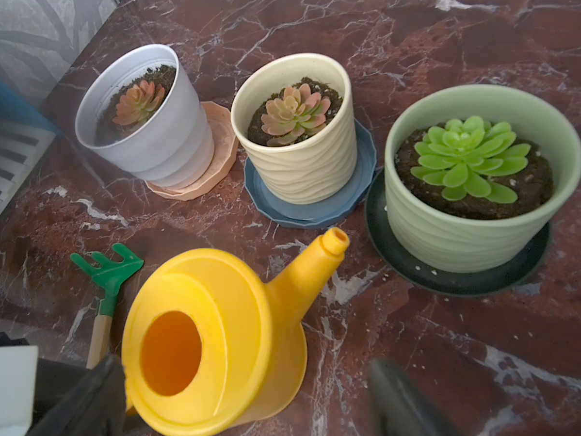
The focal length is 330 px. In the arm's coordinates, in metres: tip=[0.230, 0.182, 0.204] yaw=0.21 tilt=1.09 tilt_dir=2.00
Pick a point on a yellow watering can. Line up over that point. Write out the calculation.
Yellow watering can: pixel (214, 344)
Where the gripper would land: (343, 399)
Offset right in the image: about -0.047 m
Offset up in the image: about 0.020 m
Image right, in the arm's axes = (cos(yaw), sin(yaw)) = (cos(0.21), sin(0.21)) = (0.978, 0.208)
Image up, in the arm's axes = (-sin(yaw), cos(yaw)) = (-0.208, 0.978)
Move = offset right * image right + offset up * image up = -0.047 * (0.978, 0.208) + 0.020 * (-0.208, 0.978) = (-0.050, 0.010) m
New position = tip + move = (0.230, 0.182) + (-0.050, 0.010) = (0.180, 0.192) m
Length of the move = sqrt((-0.050)^2 + 0.010^2) = 0.051 m
Lined up before the move (within 0.02 m)? 0.051 >= 0.02, so no
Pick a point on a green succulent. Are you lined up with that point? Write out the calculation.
Green succulent: pixel (463, 152)
Where the gripper would land: (343, 399)
Offset right in the image: about 0.110 m
Offset up in the image: about 0.126 m
Image right, in the arm's axes = (cos(yaw), sin(yaw)) = (cos(0.21), sin(0.21)) = (0.978, 0.208)
Image up, in the arm's axes = (-sin(yaw), cos(yaw)) = (-0.208, 0.978)
Move = offset right * image right + offset up * image up = 0.110 * (0.978, 0.208) + 0.126 * (-0.208, 0.978) = (0.081, 0.146) m
New position = tip + move = (0.230, 0.182) + (0.081, 0.146) = (0.311, 0.328) m
Length of the move = sqrt(0.081^2 + 0.146^2) = 0.167 m
Lined up (within 0.02 m)? 0.167 >= 0.02, so no
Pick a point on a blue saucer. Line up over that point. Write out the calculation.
Blue saucer: pixel (311, 216)
Where the gripper would land: (343, 399)
Offset right in the image: about -0.007 m
Offset up in the image: about 0.144 m
Image right, in the arm's axes = (cos(yaw), sin(yaw)) = (cos(0.21), sin(0.21)) = (0.978, 0.208)
Image up, in the arm's axes = (-sin(yaw), cos(yaw)) = (-0.208, 0.978)
Move = offset right * image right + offset up * image up = -0.007 * (0.978, 0.208) + 0.144 * (-0.208, 0.978) = (-0.037, 0.139) m
New position = tip + move = (0.230, 0.182) + (-0.037, 0.139) = (0.193, 0.321) m
Length of the move = sqrt((-0.037)^2 + 0.139^2) = 0.144 m
Lined up before the move (within 0.02 m)? 0.144 >= 0.02, so no
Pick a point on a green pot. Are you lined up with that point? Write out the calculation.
Green pot: pixel (460, 245)
Where the gripper would land: (343, 399)
Offset right in the image: about 0.095 m
Offset up in the image: about 0.077 m
Image right, in the arm's axes = (cos(yaw), sin(yaw)) = (cos(0.21), sin(0.21)) = (0.978, 0.208)
Image up, in the arm's axes = (-sin(yaw), cos(yaw)) = (-0.208, 0.978)
Move = offset right * image right + offset up * image up = 0.095 * (0.978, 0.208) + 0.077 * (-0.208, 0.978) = (0.077, 0.095) m
New position = tip + move = (0.230, 0.182) + (0.077, 0.095) = (0.307, 0.277) m
Length of the move = sqrt(0.077^2 + 0.095^2) = 0.122 m
Lined up (within 0.02 m)? 0.122 >= 0.02, so no
